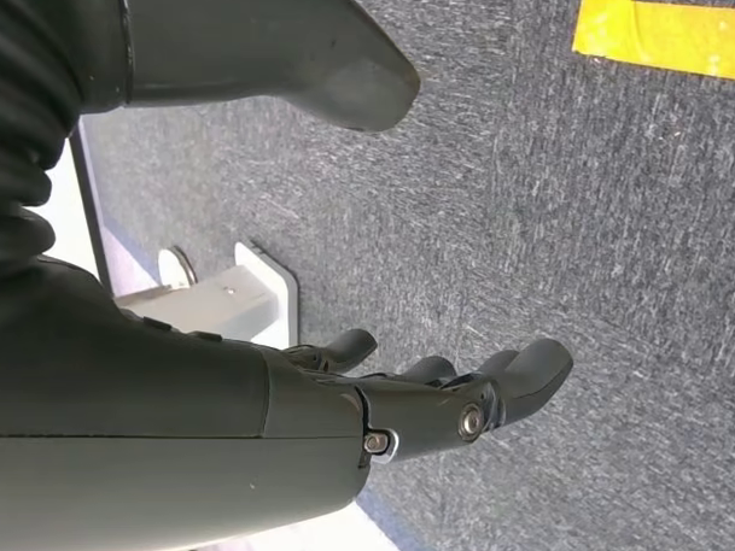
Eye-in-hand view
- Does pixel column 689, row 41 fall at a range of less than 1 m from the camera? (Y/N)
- Y
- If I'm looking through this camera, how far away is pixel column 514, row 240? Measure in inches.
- 30.8 in, roughly.
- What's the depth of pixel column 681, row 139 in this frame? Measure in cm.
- It's 55.3 cm away.
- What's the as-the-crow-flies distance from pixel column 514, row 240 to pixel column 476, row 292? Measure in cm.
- ~13.3 cm
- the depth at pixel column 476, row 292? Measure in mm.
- Approximately 878 mm.
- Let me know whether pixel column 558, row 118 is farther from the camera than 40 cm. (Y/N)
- Y
